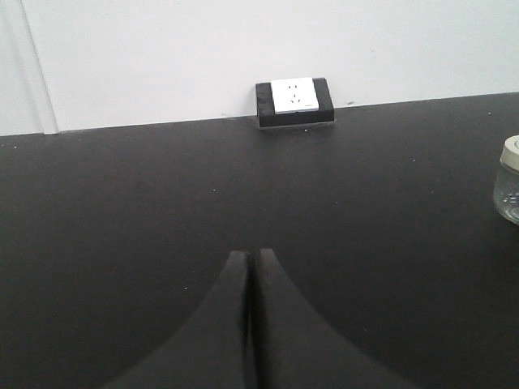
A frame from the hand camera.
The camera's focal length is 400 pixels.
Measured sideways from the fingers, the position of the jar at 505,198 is 267 mm to the right.
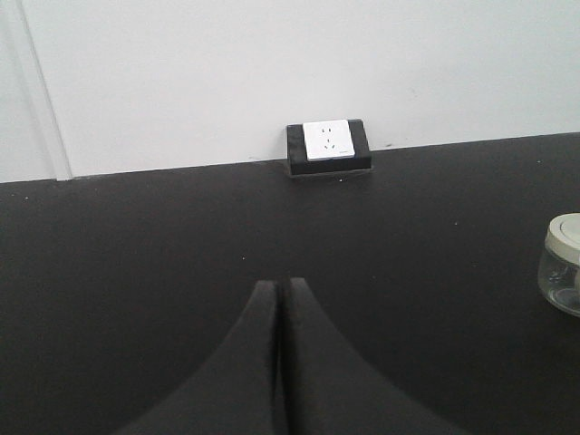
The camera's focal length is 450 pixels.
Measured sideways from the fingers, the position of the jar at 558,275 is 268 mm to the right.
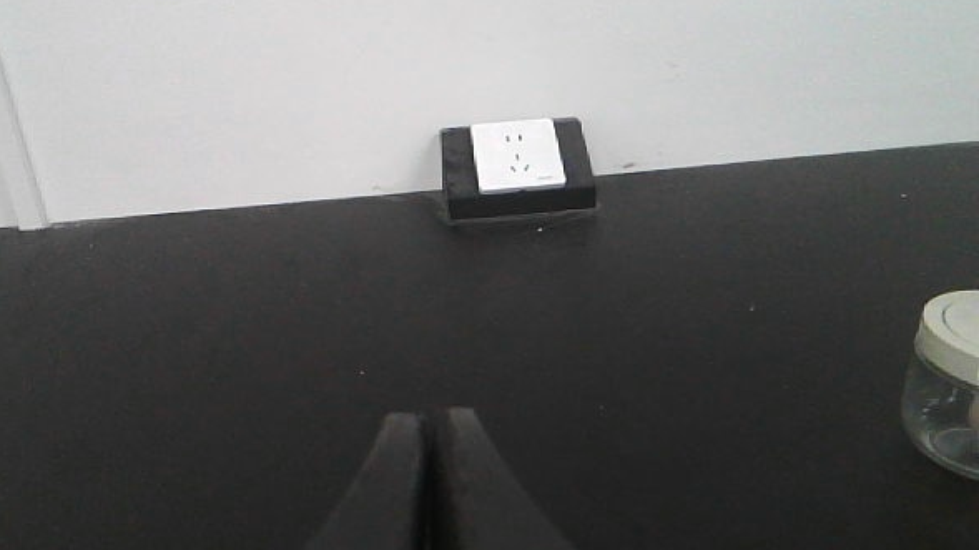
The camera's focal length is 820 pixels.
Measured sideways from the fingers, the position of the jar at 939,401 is 267 mm to the right.
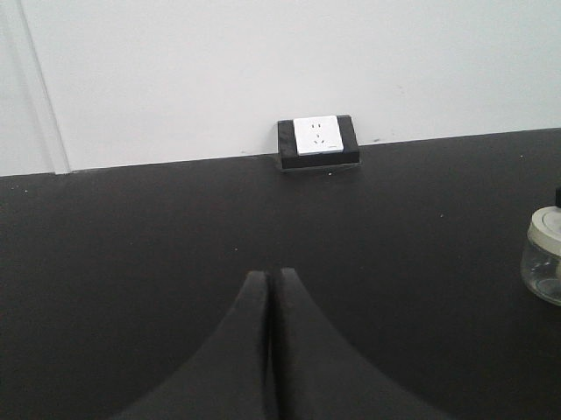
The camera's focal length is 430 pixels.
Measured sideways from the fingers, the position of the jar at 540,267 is 268 mm to the right.
